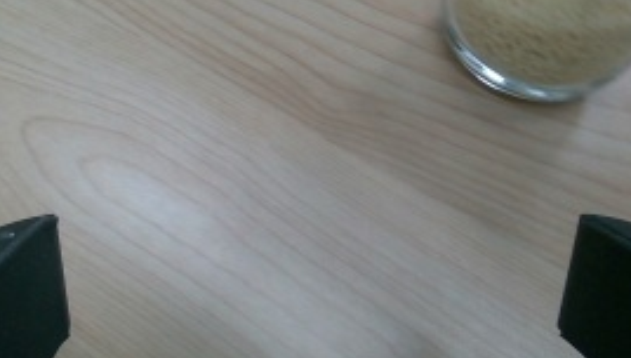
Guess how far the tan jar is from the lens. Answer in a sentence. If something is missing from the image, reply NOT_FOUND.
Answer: In camera coordinates, the tan jar has a depth of 13.8 cm.
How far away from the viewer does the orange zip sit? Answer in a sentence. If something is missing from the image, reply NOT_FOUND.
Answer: NOT_FOUND
